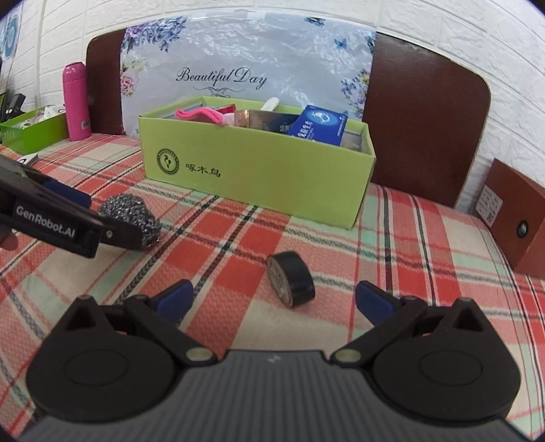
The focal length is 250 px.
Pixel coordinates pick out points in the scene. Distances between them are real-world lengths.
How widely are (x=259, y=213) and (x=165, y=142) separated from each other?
0.468 ft

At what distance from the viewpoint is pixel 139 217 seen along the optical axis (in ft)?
0.635

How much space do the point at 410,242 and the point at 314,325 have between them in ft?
0.546

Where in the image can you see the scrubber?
(136, 218)

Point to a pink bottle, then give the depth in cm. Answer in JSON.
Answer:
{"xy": [77, 102], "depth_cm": 41.5}

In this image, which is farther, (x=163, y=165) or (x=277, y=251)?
(x=163, y=165)

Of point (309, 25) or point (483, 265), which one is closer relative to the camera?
point (483, 265)

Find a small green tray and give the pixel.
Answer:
(34, 133)

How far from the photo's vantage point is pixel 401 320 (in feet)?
0.232

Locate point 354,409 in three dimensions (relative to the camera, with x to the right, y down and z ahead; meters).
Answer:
(0.016, 0.038, 0.038)

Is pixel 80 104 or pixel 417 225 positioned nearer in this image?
pixel 417 225

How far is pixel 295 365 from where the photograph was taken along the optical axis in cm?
5.3

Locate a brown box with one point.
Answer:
(511,218)

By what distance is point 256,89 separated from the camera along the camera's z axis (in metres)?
0.370

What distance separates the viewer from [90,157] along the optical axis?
0.364 m

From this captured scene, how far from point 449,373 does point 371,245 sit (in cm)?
22.8

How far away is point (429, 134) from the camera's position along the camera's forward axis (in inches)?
12.94

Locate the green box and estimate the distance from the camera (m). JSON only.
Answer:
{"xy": [255, 177], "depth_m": 0.268}

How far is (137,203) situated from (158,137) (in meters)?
0.112

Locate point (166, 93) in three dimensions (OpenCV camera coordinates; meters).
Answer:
(-0.204, -0.241, 0.410)

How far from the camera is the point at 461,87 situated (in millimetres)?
272

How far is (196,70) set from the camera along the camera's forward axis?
0.374m

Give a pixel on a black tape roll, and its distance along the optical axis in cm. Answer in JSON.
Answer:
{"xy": [291, 284], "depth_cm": 17.5}
